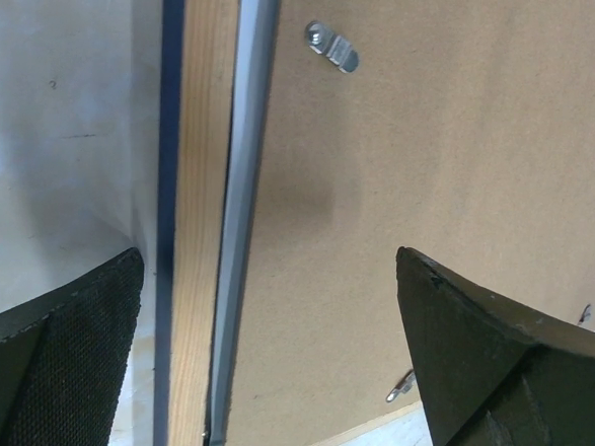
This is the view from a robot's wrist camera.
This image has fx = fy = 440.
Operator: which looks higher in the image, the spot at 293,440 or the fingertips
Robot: the fingertips
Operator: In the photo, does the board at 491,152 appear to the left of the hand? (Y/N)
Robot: N
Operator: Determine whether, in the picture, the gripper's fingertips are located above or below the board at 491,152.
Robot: below
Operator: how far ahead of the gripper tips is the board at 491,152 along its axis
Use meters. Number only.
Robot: 0.071
